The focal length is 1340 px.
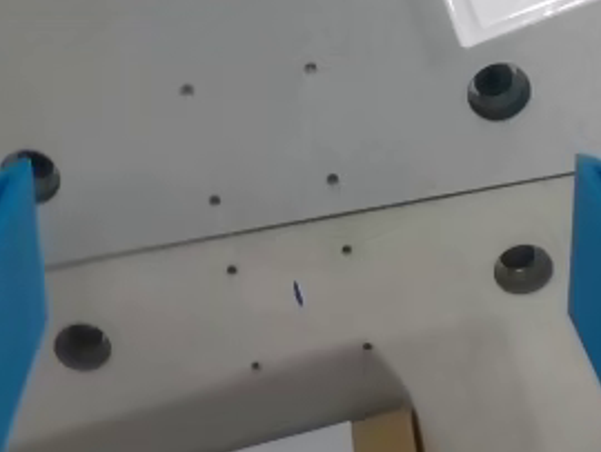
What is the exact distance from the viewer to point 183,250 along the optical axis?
41.3 cm

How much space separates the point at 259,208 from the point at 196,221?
20 mm

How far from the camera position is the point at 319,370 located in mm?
435

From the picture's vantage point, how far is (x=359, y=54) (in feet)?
1.260

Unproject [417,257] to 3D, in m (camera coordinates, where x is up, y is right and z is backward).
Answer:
(-0.010, 0.036, -0.416)

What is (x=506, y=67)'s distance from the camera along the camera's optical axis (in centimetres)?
39.5

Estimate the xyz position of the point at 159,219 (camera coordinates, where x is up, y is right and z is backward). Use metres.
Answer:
(0.002, -0.043, -0.408)

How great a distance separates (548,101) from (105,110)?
129 millimetres

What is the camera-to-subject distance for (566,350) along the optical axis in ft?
1.420

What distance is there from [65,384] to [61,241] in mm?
52

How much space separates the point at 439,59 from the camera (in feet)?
1.263

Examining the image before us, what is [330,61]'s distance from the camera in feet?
1.262

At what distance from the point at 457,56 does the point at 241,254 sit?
3.57 inches

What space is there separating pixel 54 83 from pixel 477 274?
14.2 centimetres

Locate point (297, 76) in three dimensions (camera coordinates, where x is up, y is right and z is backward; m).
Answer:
(0.043, -0.001, -0.387)

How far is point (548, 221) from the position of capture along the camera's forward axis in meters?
0.412

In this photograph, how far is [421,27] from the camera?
38.1cm

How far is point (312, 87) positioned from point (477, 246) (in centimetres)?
7.4
